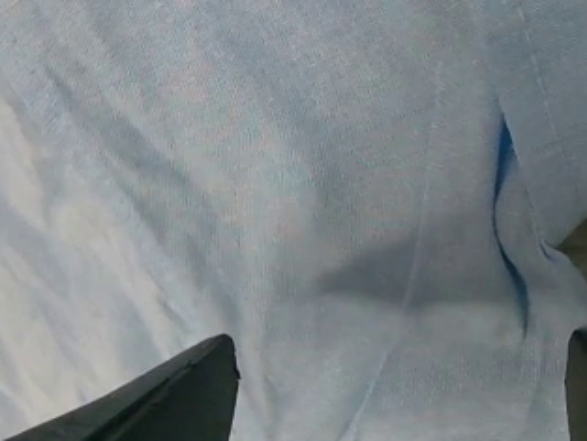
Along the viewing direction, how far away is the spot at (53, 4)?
Close to 6.9 inches.
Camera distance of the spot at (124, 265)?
The spot at (124, 265) sits about 7.8 inches away.
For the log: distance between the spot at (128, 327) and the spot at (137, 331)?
About 0.1 inches apart.
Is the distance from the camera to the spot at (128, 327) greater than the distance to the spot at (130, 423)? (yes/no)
yes
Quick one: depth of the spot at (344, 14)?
It's about 5.5 inches away.
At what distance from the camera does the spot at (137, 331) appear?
Around 8.3 inches.
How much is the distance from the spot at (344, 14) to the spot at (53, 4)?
2.8 inches
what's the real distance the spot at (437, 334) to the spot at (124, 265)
My estimate is 3.4 inches.
